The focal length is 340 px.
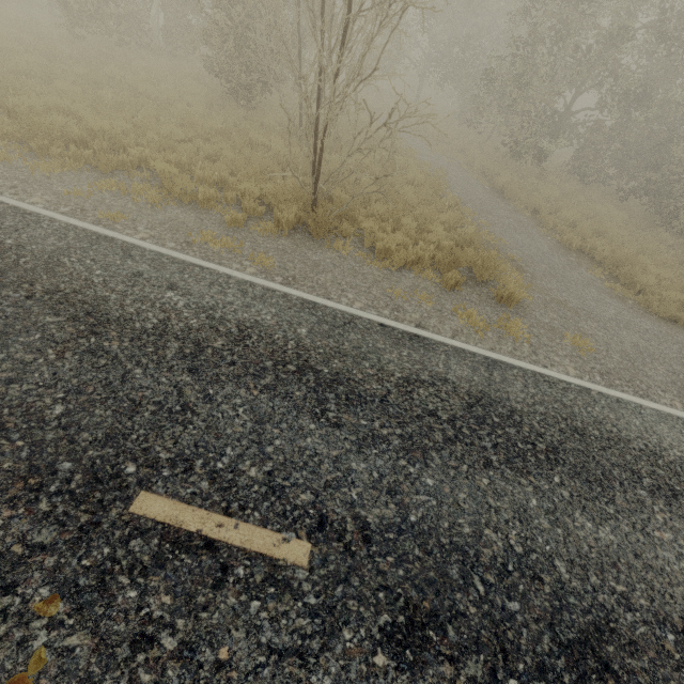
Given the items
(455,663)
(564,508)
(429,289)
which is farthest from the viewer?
(429,289)

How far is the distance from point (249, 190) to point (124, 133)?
472 centimetres

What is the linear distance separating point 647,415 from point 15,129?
44.1ft

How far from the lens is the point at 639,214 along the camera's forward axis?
17234 millimetres

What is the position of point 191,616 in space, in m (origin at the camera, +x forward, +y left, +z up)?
(2.40, 1.05, -1.92)

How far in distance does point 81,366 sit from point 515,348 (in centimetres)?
642

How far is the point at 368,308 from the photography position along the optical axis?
19.6ft

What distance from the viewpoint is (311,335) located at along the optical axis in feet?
16.0

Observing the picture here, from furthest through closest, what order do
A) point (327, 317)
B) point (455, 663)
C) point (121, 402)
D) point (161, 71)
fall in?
point (161, 71) > point (327, 317) > point (121, 402) > point (455, 663)

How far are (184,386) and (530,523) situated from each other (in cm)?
391

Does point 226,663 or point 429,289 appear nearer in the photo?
point 226,663

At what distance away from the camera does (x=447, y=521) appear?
10.9ft

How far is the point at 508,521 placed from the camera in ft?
11.4

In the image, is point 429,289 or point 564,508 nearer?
point 564,508

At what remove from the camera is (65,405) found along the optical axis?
128 inches

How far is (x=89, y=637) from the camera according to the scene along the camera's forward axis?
2215 mm

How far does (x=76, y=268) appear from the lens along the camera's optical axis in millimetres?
4727

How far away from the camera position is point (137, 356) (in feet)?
12.7

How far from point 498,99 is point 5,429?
23440 millimetres

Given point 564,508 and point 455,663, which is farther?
point 564,508

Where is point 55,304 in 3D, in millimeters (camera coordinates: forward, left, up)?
(4152, 3484, 461)

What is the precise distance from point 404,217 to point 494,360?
15.8 ft

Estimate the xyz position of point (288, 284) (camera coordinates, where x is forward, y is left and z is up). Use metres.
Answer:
(5.95, 0.94, 1.00)
